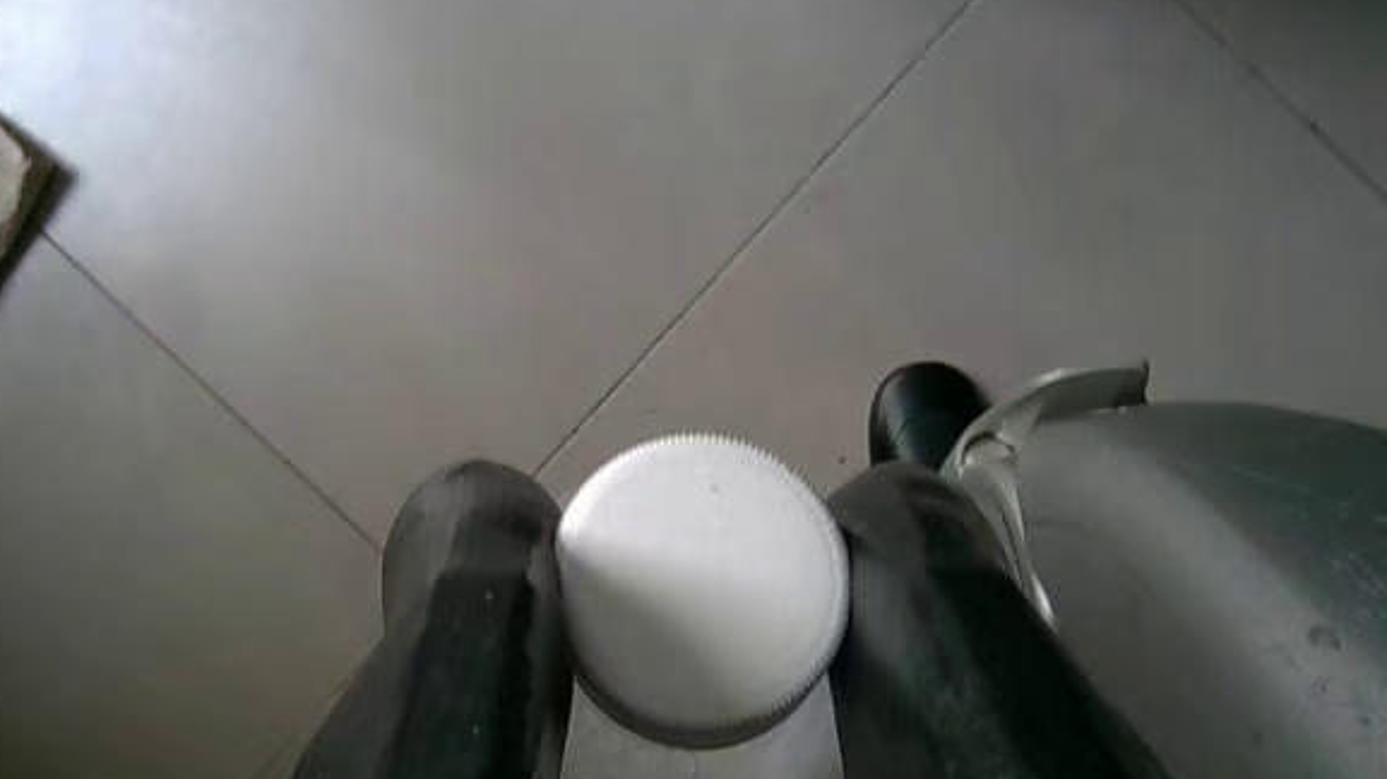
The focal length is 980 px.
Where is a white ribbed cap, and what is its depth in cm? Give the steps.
Location: (700, 556)
Edge pixels: (684, 435), (730, 742)
Apparent size = sqrt((730 - 684)**2 + (742 - 435)**2) = 310 px
Actual size ~ 2.9 cm
Depth = focal length * actual size / apparent size = 980 * 2.9 / 310 = 9.2 cm
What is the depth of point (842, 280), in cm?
61.6
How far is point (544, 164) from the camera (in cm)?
63.4
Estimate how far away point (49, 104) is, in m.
0.677
